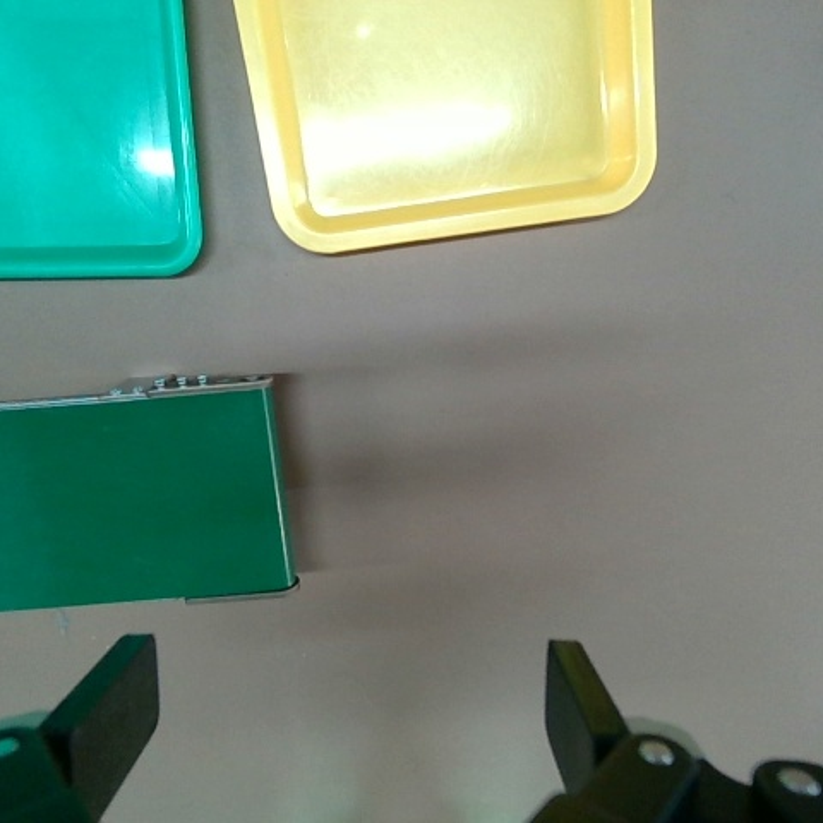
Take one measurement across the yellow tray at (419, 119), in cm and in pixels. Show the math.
Actual span ≈ 26.7 cm
Opposite edges: (259, 126), (654, 126)
Span in pixels = 654 - 259 = 395 px
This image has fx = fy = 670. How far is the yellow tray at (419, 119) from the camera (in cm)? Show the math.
Depth = focal length × actual span / span in pixels = 670 × 26.7 / 395 = 45.3 cm
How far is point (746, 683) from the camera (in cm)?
59.7
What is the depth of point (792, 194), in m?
0.486
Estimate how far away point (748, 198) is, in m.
0.485
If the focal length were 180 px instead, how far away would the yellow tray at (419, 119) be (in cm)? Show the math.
Depth = focal length × actual span / span in pixels = 180 × 26.7 / 395 = 12.2 cm
